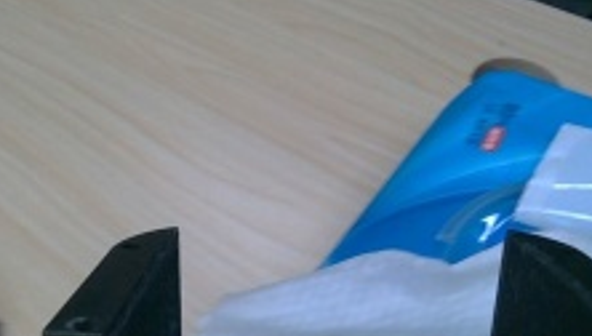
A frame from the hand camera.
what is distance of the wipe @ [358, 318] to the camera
approximately 14.7 cm
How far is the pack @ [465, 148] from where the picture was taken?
approximately 21.5 cm
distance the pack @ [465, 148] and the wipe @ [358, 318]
approximately 9.3 cm
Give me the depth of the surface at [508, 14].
approximately 37.8 cm
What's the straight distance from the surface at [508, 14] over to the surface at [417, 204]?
approximately 22.4 cm
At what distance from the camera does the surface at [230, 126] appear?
approximately 31.2 cm
